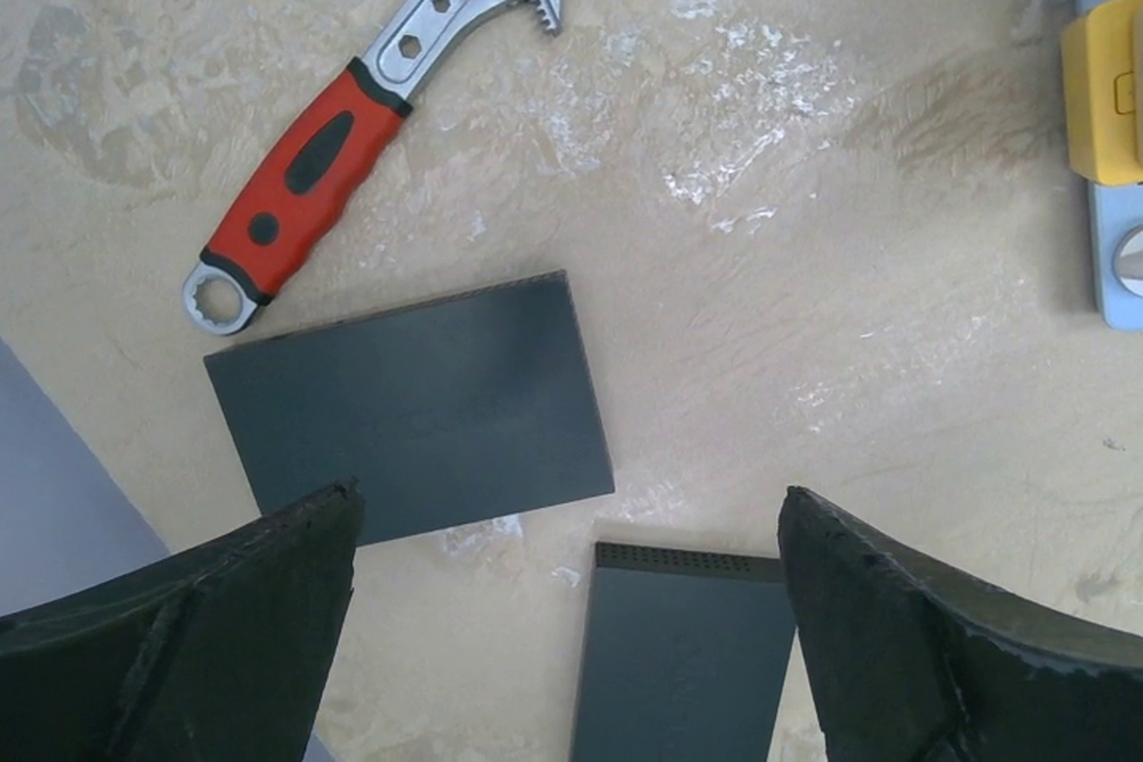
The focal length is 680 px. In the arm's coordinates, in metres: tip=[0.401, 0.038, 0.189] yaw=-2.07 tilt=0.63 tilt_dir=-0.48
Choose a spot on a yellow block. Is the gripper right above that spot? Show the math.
Yellow block: pixel (1099, 35)
Where the gripper would land: (590, 371)
Error right in the picture ≈ 0.167 m
Error up in the picture ≈ 0.122 m
Picture right, in the arm's axes = (cos(yaw), sin(yaw)) = (cos(-2.07), sin(-2.07)) = (-0.479, -0.878)
Picture up, in the arm's axes = (-sin(yaw), cos(yaw)) = (0.878, -0.479)
Move = error right × picture right + error up × picture up = 0.167 × (-0.479, -0.878) + 0.122 × (0.878, -0.479) = (0.027, -0.205) m
Target = tip + move = (0.401, 0.038) + (0.027, -0.205) = (0.428, -0.167) m
Length of the move = √(0.027² + (-0.205)²) = 0.207 m
Lined up (within 0.02 m)? 0.207 ≥ 0.02, so no
